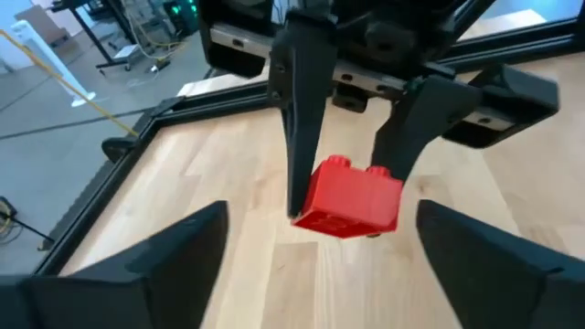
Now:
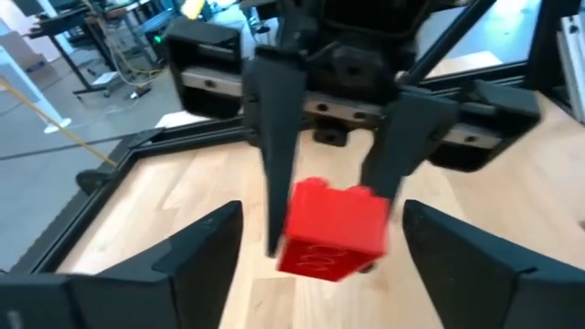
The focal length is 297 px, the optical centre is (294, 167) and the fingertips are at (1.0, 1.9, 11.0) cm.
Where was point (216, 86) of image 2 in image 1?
[243, 45]
